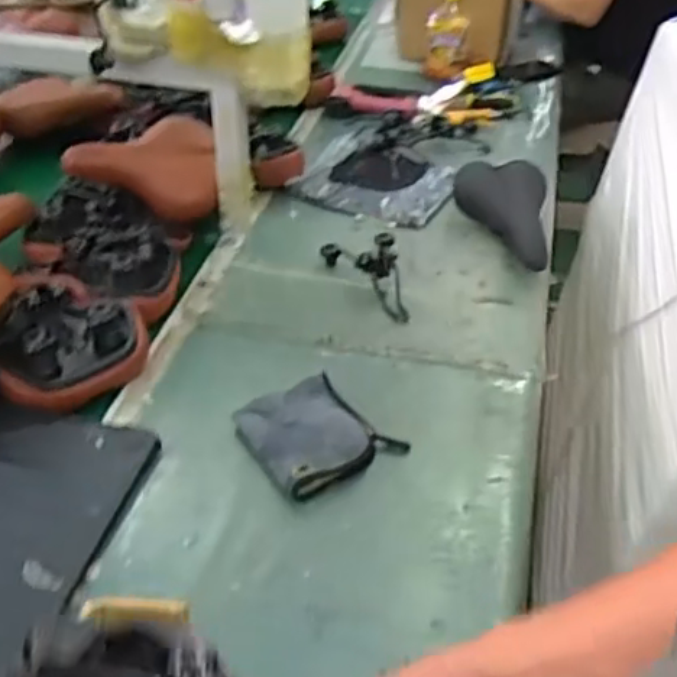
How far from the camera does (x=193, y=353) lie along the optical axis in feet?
3.894

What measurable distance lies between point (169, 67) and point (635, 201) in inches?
34.60

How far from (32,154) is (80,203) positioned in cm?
44.5

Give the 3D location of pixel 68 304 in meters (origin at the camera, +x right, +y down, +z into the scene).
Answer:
(-0.367, -0.047, 1.172)

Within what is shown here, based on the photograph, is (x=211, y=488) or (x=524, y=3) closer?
(x=211, y=488)

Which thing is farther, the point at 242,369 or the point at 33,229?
the point at 33,229

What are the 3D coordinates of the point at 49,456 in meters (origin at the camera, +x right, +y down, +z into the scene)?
(-0.338, 0.137, 1.024)

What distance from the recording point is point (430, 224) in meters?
1.428

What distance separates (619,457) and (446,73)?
3.332 feet

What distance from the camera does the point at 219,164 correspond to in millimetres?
1344

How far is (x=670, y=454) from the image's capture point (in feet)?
3.671

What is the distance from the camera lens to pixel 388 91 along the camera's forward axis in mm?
1799

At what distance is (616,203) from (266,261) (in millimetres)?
695

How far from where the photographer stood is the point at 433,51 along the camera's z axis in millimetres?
1889

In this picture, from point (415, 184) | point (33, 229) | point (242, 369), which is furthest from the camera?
point (415, 184)

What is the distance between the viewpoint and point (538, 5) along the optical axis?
2057 mm

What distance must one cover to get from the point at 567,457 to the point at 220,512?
32.50 inches

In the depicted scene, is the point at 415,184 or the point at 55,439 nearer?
the point at 55,439

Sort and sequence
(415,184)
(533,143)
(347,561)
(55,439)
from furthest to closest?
(533,143), (415,184), (55,439), (347,561)

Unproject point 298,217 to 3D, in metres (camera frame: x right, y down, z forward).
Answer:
(-0.068, -0.206, 1.439)

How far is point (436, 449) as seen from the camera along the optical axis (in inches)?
41.13

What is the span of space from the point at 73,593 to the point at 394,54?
4.972 ft

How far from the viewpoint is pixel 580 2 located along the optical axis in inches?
80.38
